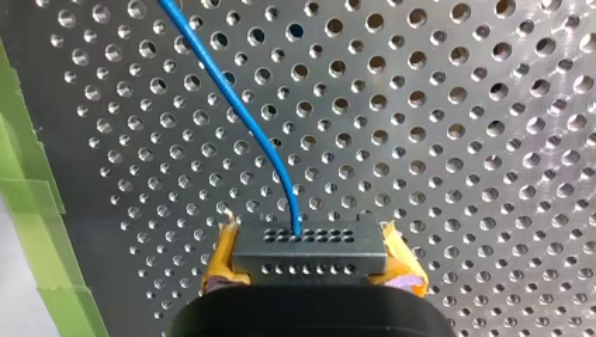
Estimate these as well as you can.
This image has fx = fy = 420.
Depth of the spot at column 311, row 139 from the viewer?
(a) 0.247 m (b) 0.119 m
(a) 0.247 m
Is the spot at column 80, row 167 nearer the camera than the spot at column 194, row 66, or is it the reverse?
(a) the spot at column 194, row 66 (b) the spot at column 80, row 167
(a) the spot at column 194, row 66
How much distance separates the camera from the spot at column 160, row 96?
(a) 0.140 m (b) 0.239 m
(b) 0.239 m
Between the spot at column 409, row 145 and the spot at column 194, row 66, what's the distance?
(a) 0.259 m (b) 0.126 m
(b) 0.126 m
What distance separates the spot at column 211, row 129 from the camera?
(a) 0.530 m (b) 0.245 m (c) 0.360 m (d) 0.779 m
(b) 0.245 m
